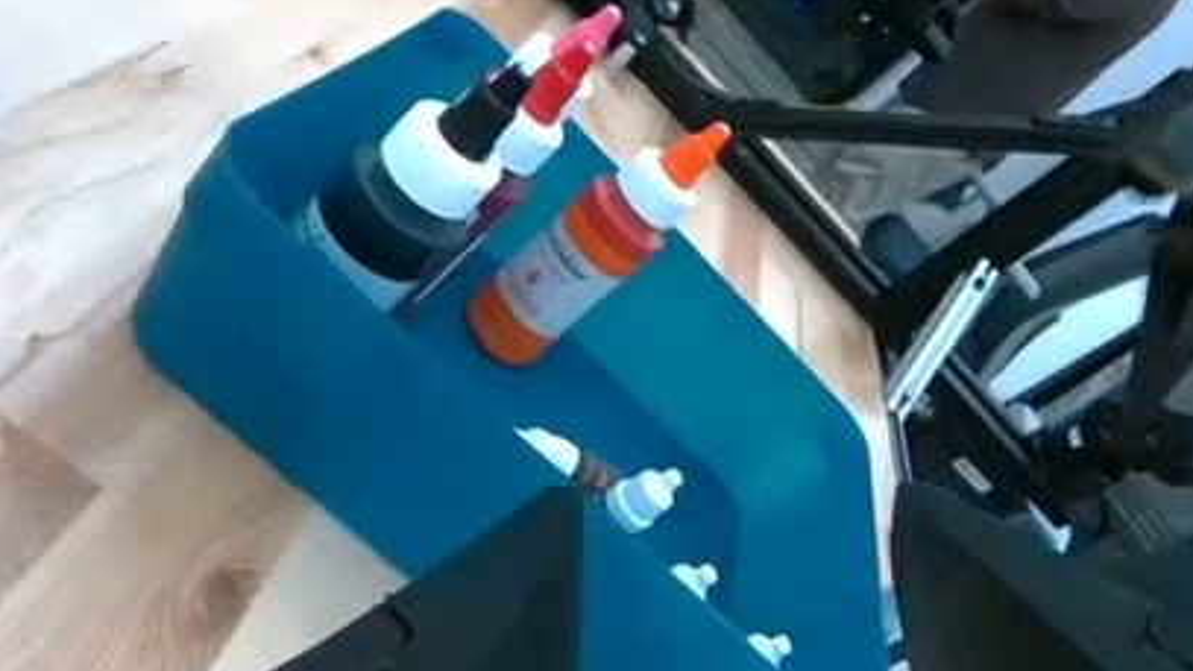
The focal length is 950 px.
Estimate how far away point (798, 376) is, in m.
0.42
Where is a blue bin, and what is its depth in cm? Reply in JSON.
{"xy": [370, 402], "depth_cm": 24.1}
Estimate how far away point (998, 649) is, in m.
0.08
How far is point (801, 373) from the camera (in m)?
0.42
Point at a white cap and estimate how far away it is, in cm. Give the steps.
Pixel: (435, 177)
Edge pixels: (399, 123), (475, 200)
Span in the image = √((475 - 399)² + (200 - 123)²) = 108 px
True span ≈ 2.6 cm
Distance from the camera = focal length × true span / span in the image = 950 × 2.6 / 108 = 22.9 cm
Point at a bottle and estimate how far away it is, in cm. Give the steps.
Pixel: (605, 235)
Edge pixels: (481, 346), (725, 126)
Span in the image = √((725 - 481)² + (346 - 126)²) = 329 px
True span ≈ 12.2 cm
Distance from the camera = focal length × true span / span in the image = 950 × 12.2 / 329 = 35.2 cm
